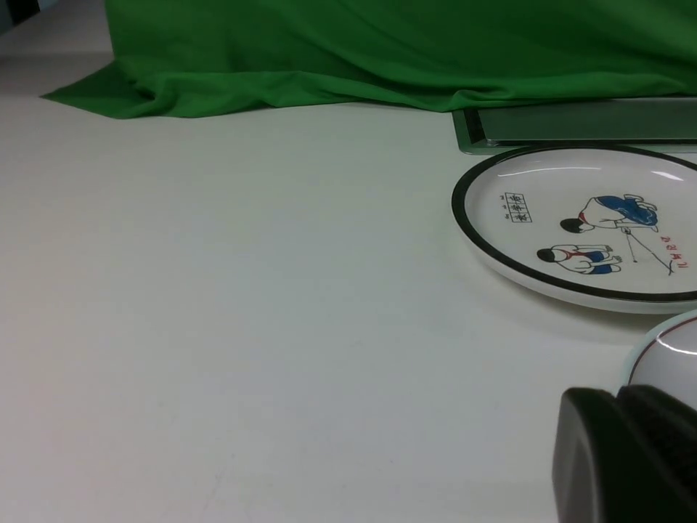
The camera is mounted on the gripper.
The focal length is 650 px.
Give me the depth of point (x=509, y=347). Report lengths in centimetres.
33.7 cm.
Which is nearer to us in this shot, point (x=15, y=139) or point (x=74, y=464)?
Point (x=74, y=464).
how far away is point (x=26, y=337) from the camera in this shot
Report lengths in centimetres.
35.7 cm.
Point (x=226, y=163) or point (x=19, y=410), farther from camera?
Point (x=226, y=163).
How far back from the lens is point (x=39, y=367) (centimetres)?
33.7 cm.
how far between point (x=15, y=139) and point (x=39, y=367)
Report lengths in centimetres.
31.8 cm.
